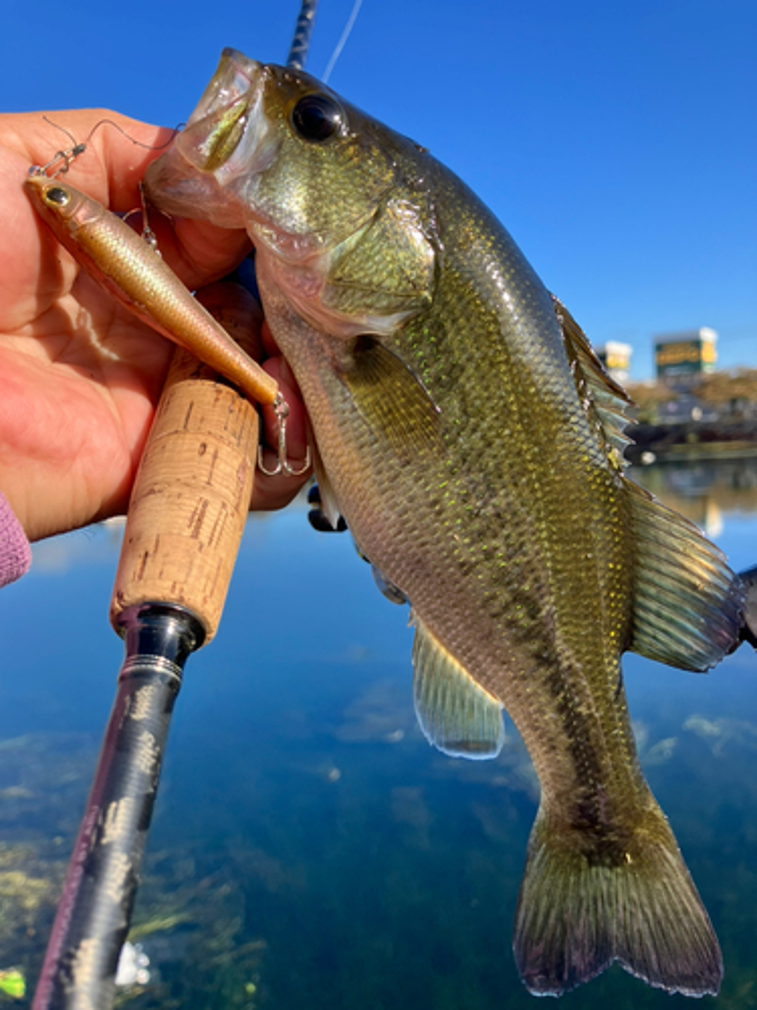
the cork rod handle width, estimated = 1 in.
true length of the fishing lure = 4 in.
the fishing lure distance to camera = 8 in.
